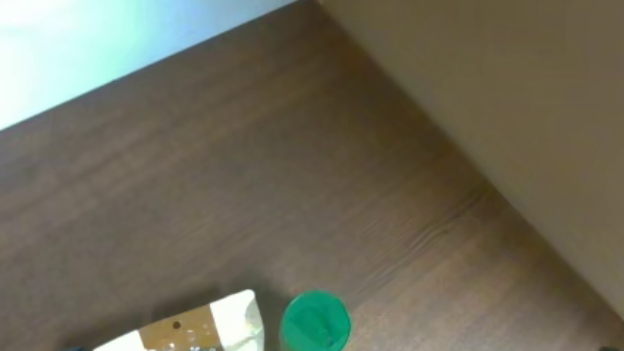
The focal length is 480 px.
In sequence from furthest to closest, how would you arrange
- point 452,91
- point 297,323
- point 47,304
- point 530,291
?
point 452,91, point 530,291, point 47,304, point 297,323

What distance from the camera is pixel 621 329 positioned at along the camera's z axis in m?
0.57

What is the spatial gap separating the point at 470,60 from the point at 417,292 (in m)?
0.29

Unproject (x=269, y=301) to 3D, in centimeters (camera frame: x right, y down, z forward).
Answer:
(-4.7, 14.2, 53.3)

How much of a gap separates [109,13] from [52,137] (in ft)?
0.54

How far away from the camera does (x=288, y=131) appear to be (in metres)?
0.65

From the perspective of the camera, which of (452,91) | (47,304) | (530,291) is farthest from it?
(452,91)

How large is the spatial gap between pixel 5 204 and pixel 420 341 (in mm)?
491

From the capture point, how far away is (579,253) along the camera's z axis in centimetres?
58.2

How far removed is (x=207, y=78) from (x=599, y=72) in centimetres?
47.9

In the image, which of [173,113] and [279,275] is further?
[173,113]

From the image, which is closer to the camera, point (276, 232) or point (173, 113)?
point (276, 232)

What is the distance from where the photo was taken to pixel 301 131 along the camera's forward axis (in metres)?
0.65

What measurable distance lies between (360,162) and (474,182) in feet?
0.54

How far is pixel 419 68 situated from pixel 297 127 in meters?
0.19

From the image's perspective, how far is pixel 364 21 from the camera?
711 millimetres

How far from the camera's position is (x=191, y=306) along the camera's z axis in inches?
20.48

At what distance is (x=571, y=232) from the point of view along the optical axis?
1.891 ft

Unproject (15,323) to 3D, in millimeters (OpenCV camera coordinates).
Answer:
(-297, 150, 492)

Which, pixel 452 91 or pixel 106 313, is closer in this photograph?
pixel 106 313

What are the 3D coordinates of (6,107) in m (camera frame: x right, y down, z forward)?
(-0.349, -0.077, 0.575)

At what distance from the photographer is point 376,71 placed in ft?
2.36

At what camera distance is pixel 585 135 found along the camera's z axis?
0.50m
